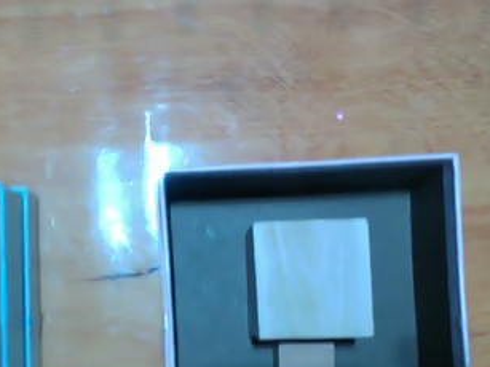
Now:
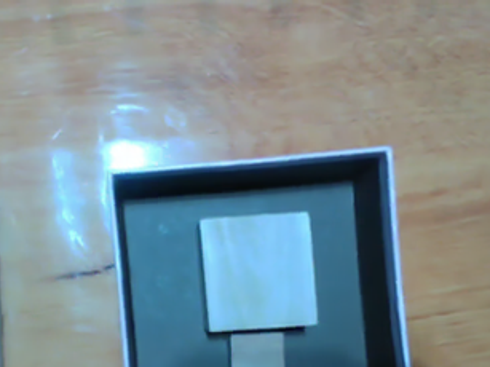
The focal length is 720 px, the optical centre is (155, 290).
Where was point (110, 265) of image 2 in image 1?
[155, 268]
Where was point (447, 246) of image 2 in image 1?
out of view
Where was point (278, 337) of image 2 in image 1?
[328, 348]
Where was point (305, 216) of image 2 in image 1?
[363, 222]
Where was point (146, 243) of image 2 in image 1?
[191, 246]
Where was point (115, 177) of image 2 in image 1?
[167, 176]
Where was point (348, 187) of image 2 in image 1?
[405, 195]
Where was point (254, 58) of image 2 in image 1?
[311, 59]
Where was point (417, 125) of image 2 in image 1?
[478, 134]
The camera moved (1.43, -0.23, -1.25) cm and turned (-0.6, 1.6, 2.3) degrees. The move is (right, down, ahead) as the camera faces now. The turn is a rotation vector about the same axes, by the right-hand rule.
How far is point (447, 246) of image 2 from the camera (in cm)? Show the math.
Same point in image 1: out of view, so can't triangulate
Depth by eye: about 44.8 cm
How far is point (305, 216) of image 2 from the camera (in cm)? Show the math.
Same point in image 1: (363, 222)
Lens distortion: small
Without the rotation = (363, 222) rotated by (0.6, -1.6, -2.3) degrees = (339, 207)
Parallax in x = 339 - 305 = 34 px
Pixels from centre = 339 - 155 = 184 px
Depth = (focal length * move right - pixels from centre * move ahead) / parallax = (720 * 1.43 - 184 * (-1.25)) / 34 = (1029.6 - (-230)) / 34 = 1259.6 / 34 = 37.0 cm
